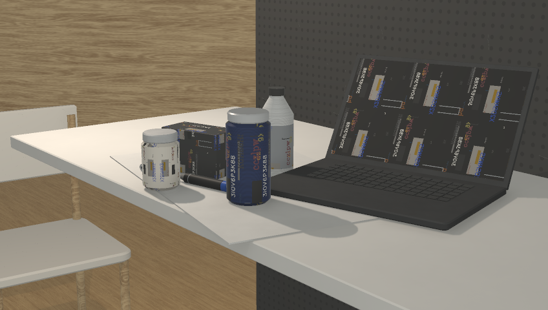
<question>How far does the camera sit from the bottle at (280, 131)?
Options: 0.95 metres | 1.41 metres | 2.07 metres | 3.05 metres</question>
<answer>1.41 metres</answer>
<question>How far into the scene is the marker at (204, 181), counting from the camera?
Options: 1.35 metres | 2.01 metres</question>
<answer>1.35 metres</answer>
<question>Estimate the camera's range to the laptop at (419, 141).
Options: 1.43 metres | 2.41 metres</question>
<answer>1.43 metres</answer>
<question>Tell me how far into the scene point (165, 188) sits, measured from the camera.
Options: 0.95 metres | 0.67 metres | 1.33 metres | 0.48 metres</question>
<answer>1.33 metres</answer>
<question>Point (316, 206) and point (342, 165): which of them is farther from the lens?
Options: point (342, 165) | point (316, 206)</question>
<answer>point (342, 165)</answer>
